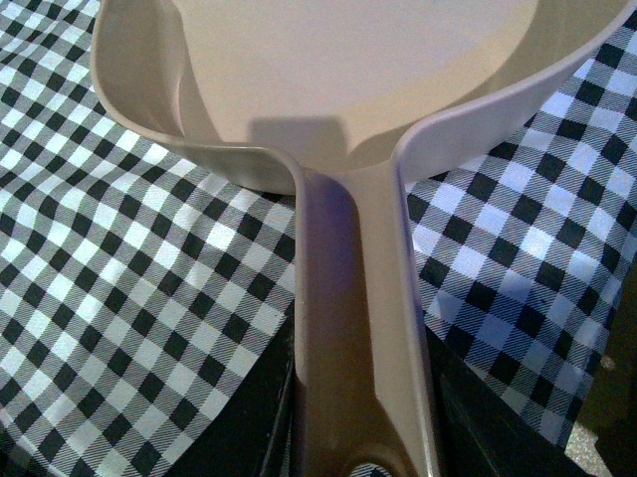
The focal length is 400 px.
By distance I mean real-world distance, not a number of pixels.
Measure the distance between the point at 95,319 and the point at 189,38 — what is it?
14.9 cm

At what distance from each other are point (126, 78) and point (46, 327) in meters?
0.125

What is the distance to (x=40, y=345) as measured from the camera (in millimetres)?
190

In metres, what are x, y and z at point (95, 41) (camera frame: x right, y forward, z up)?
(-0.090, 0.159, 0.082)

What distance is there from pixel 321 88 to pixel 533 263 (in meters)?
0.120

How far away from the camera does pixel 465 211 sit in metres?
0.167

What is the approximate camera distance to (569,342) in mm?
161

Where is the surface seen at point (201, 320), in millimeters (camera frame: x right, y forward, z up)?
(-51, 176, -34)

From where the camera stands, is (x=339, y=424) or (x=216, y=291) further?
(x=216, y=291)

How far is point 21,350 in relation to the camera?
191 mm

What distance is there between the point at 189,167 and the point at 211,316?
7.7cm

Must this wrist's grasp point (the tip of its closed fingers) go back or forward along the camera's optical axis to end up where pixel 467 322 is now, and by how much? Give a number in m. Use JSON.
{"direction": "forward", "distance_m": 0.055}

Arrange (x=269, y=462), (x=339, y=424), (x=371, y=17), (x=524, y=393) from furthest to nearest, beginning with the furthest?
(x=371, y=17)
(x=524, y=393)
(x=339, y=424)
(x=269, y=462)

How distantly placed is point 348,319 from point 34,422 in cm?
16.9

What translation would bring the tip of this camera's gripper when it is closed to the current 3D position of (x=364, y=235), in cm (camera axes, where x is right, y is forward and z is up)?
(0.3, 0.2, 2.4)

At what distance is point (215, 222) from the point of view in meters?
0.187

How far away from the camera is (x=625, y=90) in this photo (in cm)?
17.1

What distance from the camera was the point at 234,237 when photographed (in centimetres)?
18.4

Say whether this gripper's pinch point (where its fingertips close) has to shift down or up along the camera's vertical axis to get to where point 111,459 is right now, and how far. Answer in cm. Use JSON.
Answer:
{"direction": "down", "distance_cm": 6.8}

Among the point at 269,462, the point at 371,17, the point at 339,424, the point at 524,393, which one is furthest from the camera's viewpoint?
the point at 371,17

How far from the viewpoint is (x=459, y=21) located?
176mm

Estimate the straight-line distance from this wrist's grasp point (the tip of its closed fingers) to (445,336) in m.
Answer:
0.069

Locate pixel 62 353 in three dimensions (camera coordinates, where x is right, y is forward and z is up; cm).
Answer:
(-12.1, 18.6, -5.2)

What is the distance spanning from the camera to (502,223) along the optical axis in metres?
0.164

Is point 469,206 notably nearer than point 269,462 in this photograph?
No

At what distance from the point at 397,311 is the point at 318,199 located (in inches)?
1.46
